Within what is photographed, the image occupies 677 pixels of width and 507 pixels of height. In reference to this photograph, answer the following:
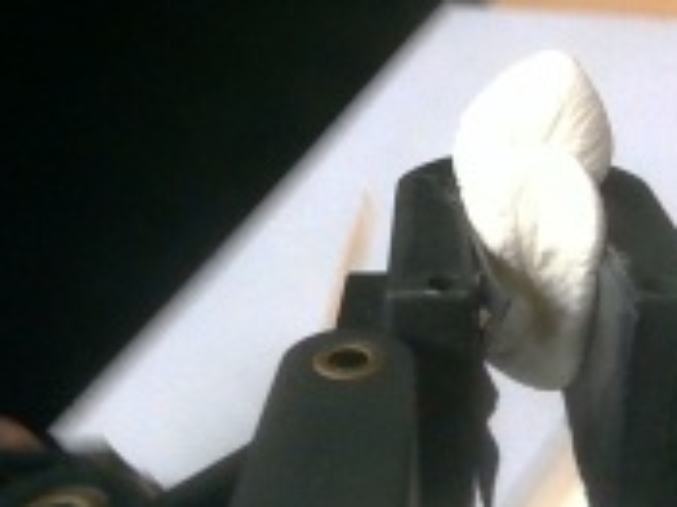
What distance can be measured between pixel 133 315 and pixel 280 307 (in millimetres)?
642

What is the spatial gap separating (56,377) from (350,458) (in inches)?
42.68

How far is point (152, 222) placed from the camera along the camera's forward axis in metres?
1.07

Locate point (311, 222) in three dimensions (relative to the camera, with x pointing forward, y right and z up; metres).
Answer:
(0.533, -0.015, 0.020)

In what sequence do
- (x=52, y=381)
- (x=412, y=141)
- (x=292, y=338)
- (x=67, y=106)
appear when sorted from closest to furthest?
(x=292, y=338) < (x=412, y=141) < (x=67, y=106) < (x=52, y=381)

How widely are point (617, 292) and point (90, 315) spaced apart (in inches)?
41.14

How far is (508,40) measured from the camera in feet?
1.71

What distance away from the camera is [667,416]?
0.08 meters

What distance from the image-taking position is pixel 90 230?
3.439ft

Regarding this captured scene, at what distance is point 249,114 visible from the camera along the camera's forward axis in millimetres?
1095

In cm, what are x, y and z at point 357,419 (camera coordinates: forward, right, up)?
(6.9, 0.2, -1.3)

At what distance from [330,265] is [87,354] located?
68.3 centimetres

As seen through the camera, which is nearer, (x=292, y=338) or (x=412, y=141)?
(x=292, y=338)

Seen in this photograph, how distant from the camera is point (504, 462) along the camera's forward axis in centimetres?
32.8

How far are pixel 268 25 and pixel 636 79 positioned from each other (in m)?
0.74

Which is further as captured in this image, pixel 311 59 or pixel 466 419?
pixel 311 59

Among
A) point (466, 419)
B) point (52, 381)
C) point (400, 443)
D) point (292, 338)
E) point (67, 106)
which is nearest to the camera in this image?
point (400, 443)

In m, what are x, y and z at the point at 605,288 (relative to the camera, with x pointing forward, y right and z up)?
(0.090, 0.029, -0.004)

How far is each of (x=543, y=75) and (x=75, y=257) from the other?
1.00 m

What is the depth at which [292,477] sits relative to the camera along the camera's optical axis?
63 mm

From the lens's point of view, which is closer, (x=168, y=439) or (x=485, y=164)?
(x=485, y=164)

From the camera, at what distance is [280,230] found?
55.2cm

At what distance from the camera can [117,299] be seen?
108.5 centimetres
